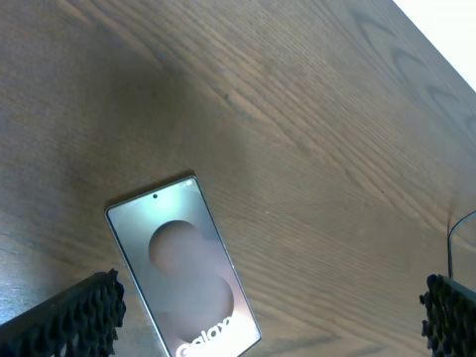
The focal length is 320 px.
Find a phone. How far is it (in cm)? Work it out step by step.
Location: (162, 223)
Edges: (141, 295), (229, 258)
Size in the image = sqrt((229 - 141)^2 + (295 - 258)^2) = 95 px
Physical size ≈ 7.6 cm
Depth = focal length * physical size / size in the image = 320 * 7.6 / 95 = 25.6 cm
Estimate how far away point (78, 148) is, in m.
0.240
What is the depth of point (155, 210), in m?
0.259
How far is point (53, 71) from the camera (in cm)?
23.8
